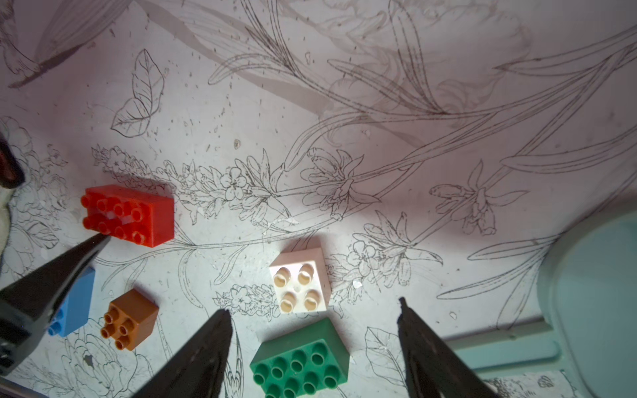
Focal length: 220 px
Question: How far is the fingertip position from the long green brick? A rough figure will do.
Answer: 71 millimetres

Question: Check whether the pale teal dustpan sits less than 200 millimetres away from the jaw tips. Write 1 for yes and 0 for no.
Answer: 1

